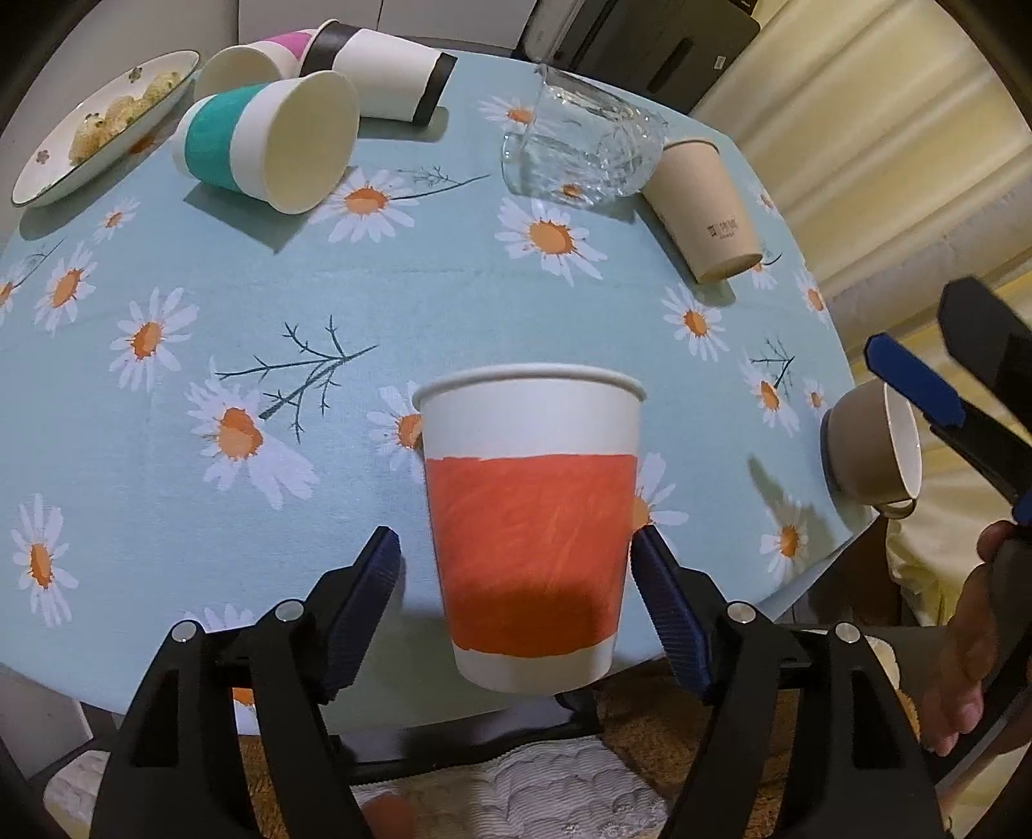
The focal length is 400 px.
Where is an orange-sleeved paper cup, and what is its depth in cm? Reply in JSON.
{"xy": [532, 450], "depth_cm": 9.9}
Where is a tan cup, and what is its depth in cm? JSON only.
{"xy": [689, 190], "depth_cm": 19.8}
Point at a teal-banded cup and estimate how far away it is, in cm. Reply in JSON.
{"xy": [277, 144], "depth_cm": 11.0}
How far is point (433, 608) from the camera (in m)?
0.140
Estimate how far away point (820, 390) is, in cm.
26.8
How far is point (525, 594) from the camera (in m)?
0.099
